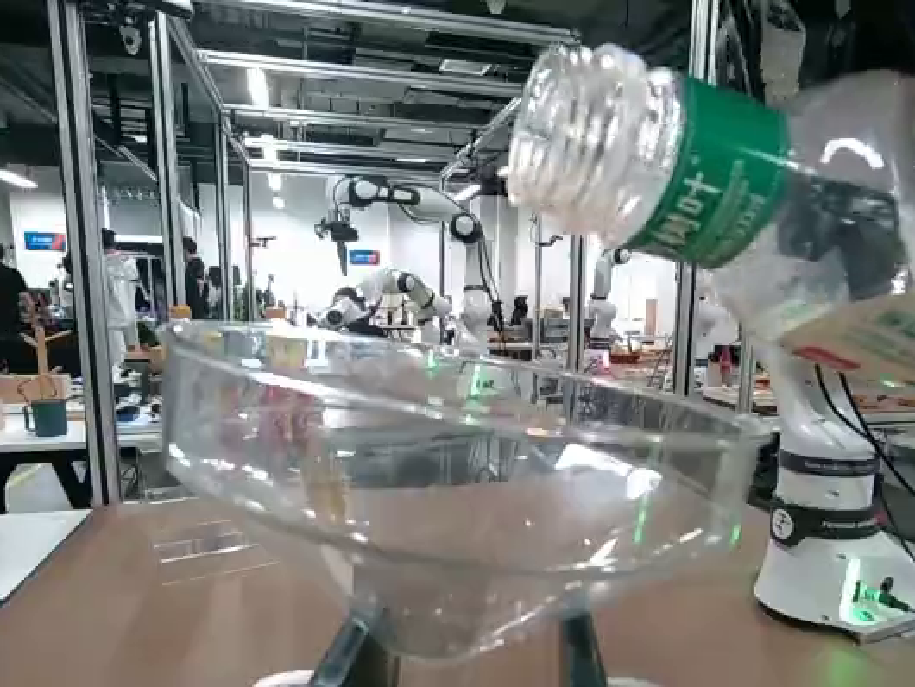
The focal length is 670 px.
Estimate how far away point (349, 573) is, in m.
0.113
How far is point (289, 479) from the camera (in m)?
0.110
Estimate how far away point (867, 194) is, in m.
0.268
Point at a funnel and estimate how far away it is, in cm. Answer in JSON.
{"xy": [475, 496], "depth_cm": 10.7}
